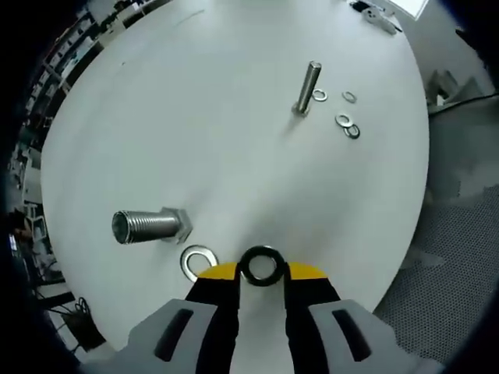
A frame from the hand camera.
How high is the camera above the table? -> 13 centimetres
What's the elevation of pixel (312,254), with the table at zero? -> 0 centimetres
